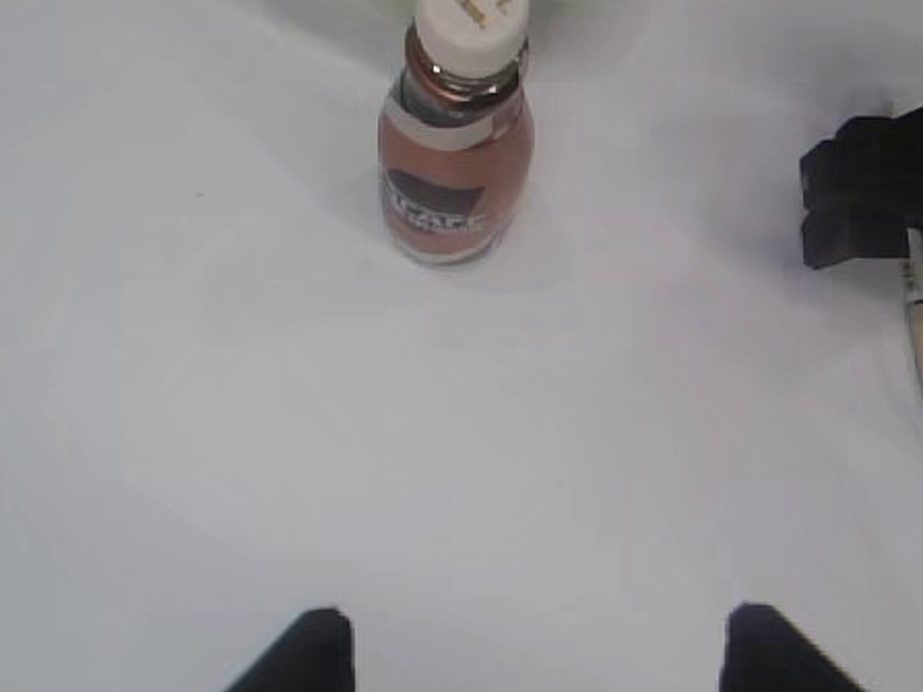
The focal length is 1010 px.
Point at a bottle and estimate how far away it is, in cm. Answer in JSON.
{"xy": [457, 120], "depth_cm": 32.1}
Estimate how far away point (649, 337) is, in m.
0.447
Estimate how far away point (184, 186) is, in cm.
43.3
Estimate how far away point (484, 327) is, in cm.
43.9
